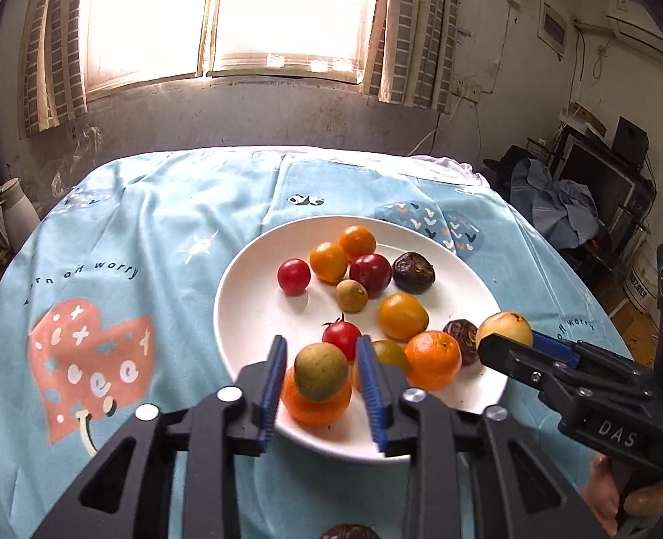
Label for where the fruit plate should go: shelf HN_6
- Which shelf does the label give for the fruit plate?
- The label says the fruit plate goes on shelf HN_6.
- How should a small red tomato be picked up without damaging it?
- Grip it gently around its sides so the soft skin doesn't split.
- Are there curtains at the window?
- Yes, there are.
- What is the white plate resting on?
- The white plate is resting on a light blue patterned cloth.
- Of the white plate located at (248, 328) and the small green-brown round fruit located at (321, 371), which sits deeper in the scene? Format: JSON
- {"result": "white plate"}
